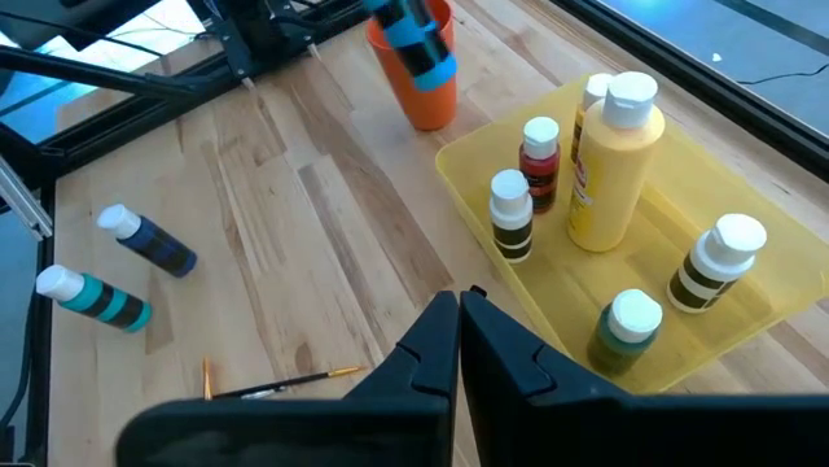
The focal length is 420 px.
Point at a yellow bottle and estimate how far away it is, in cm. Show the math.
Location: (623, 131)
Edges: (579, 148), (645, 173)
Size in pixels = sqrt((645 - 579)**2 + (173 - 148)**2) = 71 px
Actual size ~ 4.5 cm
Depth = focal length * actual size / size in pixels = 420 * 4.5 / 71 = 26.6 cm
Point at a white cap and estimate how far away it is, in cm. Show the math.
Location: (631, 88)
Edges: (623, 127), (636, 72)
Size in pixels = sqrt((636 - 623)**2 + (127 - 72)**2) = 57 px
Actual size ~ 3.3 cm
Depth = focal length * actual size / size in pixels = 420 * 3.3 / 57 = 24.3 cm
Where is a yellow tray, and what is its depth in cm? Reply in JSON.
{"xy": [565, 283], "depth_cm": 36.4}
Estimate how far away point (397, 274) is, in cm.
40.3
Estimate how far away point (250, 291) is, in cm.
42.7
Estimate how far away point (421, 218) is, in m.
0.430
